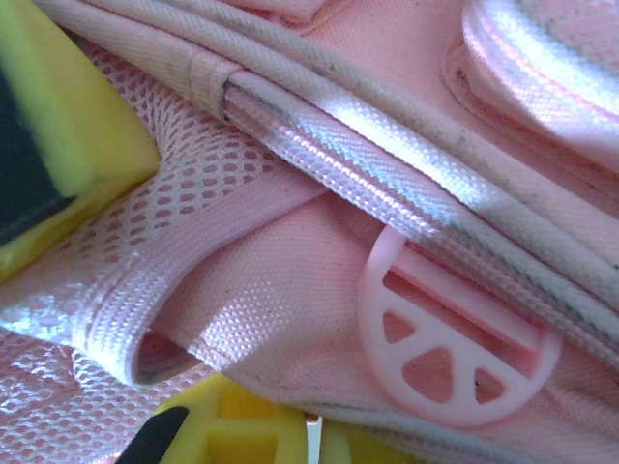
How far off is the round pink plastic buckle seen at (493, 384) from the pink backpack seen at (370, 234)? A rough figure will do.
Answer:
3 centimetres
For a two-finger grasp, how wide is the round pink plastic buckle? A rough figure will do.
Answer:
3 centimetres
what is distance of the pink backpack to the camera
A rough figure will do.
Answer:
7 centimetres
